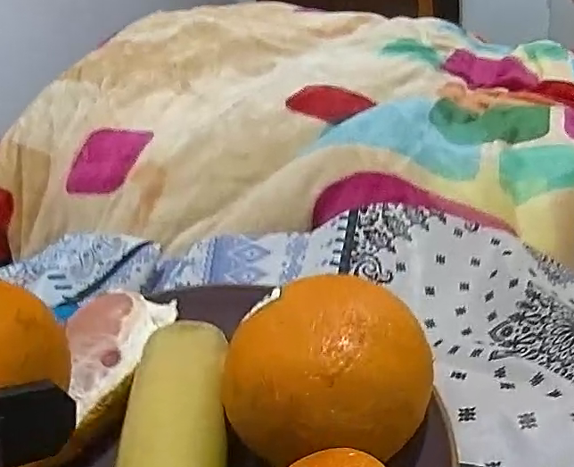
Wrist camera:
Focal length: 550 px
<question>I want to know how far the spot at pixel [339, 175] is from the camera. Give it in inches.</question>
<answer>About 15.2 inches</answer>
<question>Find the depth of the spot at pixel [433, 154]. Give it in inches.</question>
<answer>About 17.3 inches</answer>
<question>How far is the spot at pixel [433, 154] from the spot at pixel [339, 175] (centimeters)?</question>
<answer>About 10.0 centimeters</answer>
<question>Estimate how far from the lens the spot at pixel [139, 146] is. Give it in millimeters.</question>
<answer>About 532 millimeters</answer>
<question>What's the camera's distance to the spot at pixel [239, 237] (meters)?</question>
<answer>About 0.397 meters</answer>
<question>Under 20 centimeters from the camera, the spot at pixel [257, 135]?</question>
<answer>No</answer>
